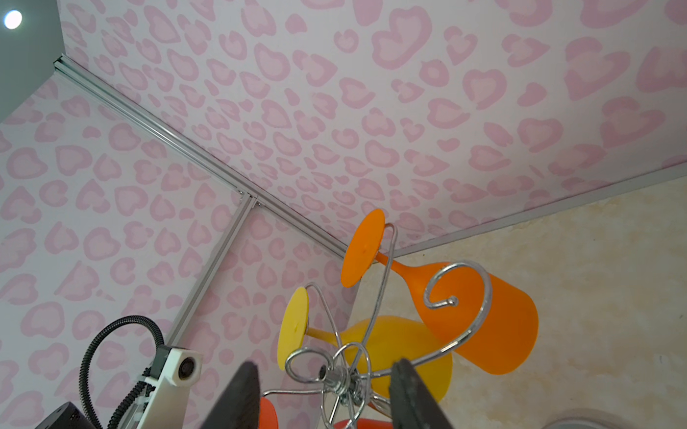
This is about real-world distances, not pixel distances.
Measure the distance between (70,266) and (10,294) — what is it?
106 mm

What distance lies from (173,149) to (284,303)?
0.501 m

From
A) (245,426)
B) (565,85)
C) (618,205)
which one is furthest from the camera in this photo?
(618,205)

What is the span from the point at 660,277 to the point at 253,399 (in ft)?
1.674

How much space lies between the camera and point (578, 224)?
1.729 feet

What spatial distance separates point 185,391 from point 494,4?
1.781ft

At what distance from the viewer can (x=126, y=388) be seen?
27.41 inches

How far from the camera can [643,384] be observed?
384mm

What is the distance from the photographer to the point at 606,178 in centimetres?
52.9

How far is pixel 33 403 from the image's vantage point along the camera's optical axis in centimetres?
61.4

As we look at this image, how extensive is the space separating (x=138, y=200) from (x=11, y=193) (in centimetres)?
24.2

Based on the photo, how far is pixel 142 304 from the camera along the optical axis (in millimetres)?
743

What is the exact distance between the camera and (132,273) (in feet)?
2.447

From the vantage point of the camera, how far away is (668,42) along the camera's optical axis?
36.9 cm

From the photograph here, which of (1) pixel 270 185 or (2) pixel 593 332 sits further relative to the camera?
(1) pixel 270 185

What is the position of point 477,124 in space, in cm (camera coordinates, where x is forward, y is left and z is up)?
(53.3, -21.1, 13.6)

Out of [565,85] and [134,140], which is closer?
[565,85]

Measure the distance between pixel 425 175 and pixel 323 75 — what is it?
0.884ft

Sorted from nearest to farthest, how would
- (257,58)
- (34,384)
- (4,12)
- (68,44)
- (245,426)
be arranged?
(245,426), (257,58), (34,384), (68,44), (4,12)

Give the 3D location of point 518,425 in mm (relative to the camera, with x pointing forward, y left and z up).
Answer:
(462, -225, -255)

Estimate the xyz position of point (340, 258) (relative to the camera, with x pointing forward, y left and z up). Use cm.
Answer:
(104.3, 1.4, -12.7)

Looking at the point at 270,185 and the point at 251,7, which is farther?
the point at 270,185

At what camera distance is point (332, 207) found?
0.882 metres
